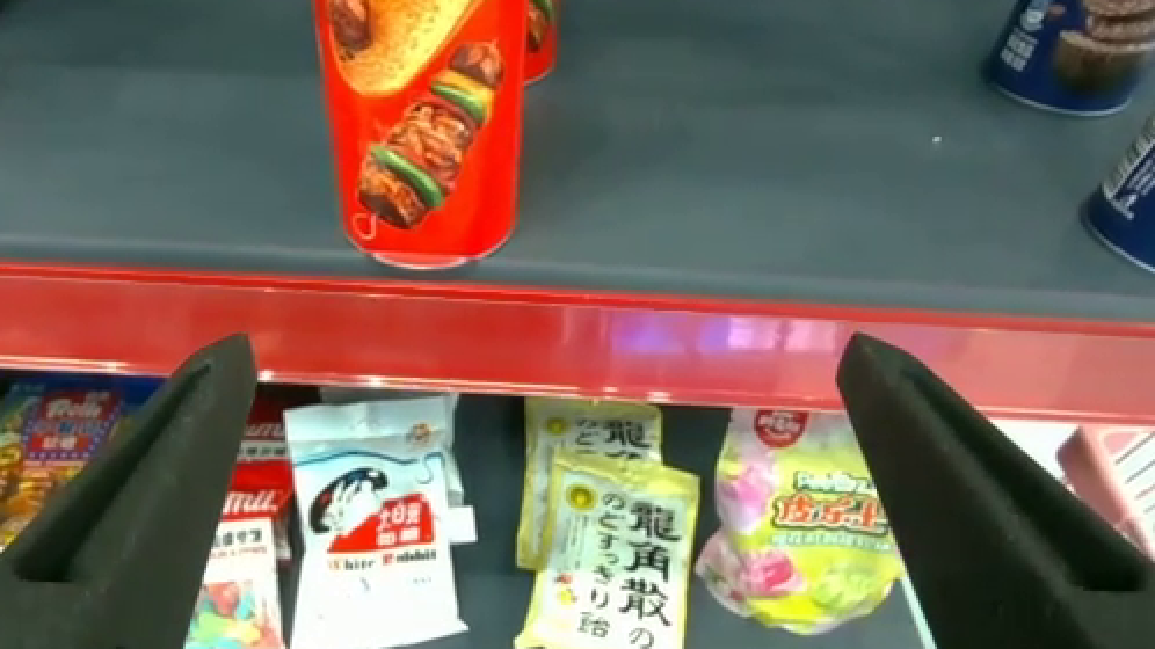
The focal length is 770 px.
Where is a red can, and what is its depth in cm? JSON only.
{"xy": [423, 28], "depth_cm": 20.6}
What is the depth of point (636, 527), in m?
0.66
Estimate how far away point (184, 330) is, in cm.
27.5
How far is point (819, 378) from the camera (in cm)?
28.5
